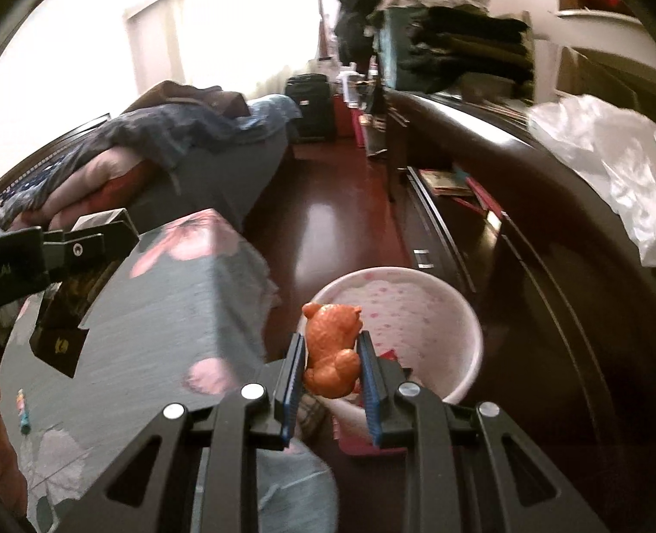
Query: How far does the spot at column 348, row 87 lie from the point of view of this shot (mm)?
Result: It's roughly 1893 millimetres from the lens.
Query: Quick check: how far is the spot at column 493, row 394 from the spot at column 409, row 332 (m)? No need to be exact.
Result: My estimate is 0.18 metres.
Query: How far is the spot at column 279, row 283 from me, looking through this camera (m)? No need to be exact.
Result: The depth is 1.06 metres.
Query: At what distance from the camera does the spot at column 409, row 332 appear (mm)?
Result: About 426 millimetres.
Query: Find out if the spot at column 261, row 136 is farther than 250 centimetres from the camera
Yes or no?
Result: no
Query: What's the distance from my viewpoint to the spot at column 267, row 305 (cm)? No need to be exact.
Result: Somewhere near 49 centimetres.
